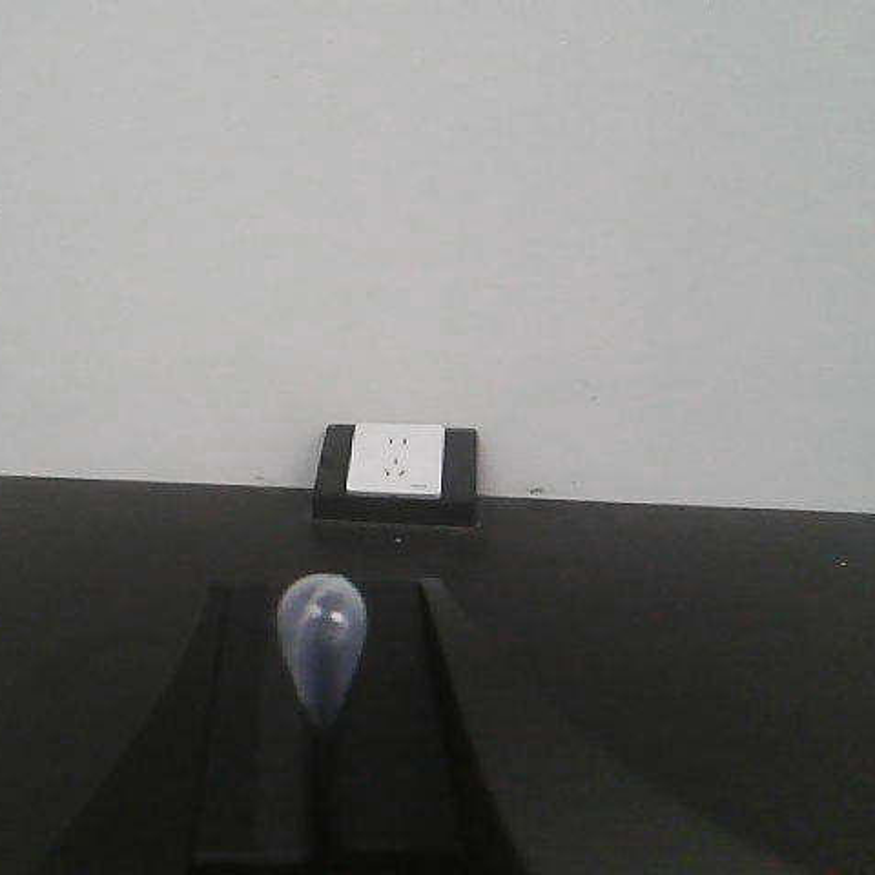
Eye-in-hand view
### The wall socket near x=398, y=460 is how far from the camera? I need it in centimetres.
about 83.5 cm

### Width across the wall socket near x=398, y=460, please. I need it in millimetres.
about 87 mm

